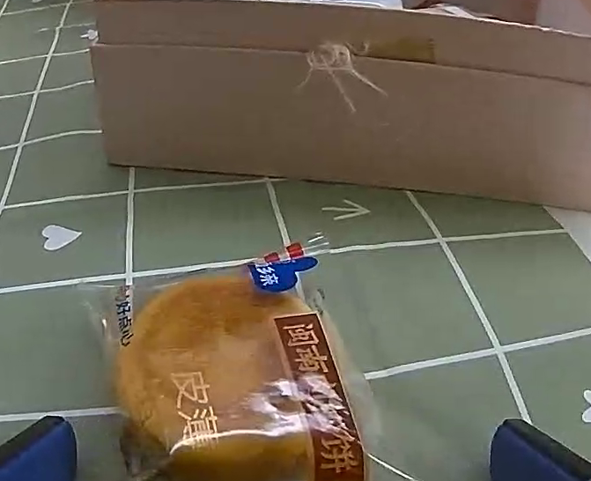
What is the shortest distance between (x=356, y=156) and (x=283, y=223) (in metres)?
0.038

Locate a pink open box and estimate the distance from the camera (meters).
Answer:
(362, 109), 0.221 meters

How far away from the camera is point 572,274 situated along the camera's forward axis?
20.1 cm

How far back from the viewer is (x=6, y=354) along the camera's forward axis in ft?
0.566

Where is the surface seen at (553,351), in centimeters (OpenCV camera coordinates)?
(7.4, 3.1, 17.6)

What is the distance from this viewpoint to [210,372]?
5.68 inches

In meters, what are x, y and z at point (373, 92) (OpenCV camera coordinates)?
(0.026, -0.050, 0.217)

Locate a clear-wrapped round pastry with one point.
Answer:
(239, 382)

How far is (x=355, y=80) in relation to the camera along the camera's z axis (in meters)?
0.215

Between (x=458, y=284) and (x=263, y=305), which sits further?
(x=458, y=284)

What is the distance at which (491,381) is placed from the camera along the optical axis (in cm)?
16.8

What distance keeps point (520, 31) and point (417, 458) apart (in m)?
0.136

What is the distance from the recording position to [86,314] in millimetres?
186

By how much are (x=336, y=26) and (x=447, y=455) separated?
5.32 inches

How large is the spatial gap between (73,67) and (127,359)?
8.86 inches

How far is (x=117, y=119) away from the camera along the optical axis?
0.775 ft

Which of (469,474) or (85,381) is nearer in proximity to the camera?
(469,474)

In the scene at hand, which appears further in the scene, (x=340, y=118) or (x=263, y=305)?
(x=340, y=118)

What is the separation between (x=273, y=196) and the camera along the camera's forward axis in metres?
0.233
